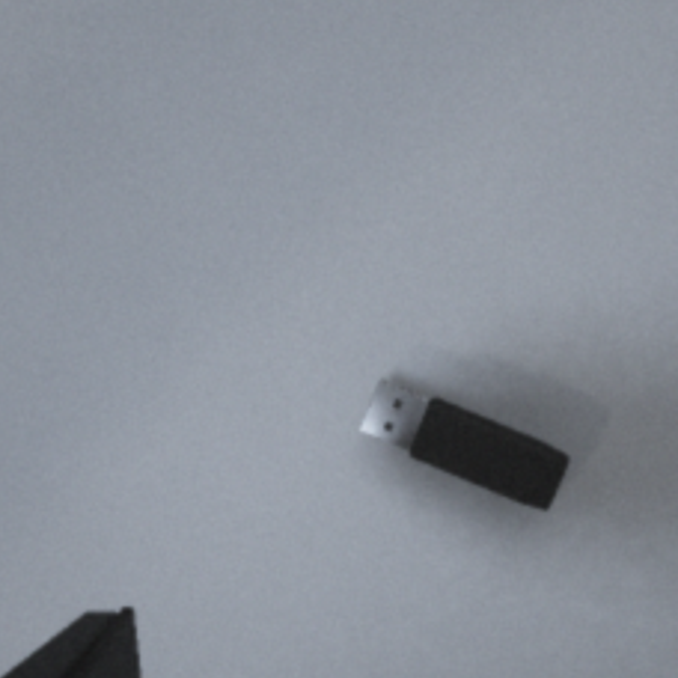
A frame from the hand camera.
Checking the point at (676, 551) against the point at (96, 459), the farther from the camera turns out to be the point at (96, 459).
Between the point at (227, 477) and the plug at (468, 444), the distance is 5.7 centimeters.
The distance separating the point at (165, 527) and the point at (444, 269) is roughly 8.8 centimeters.
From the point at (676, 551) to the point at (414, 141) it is 10.8 centimeters.
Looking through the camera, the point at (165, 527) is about 16.8 centimeters away.
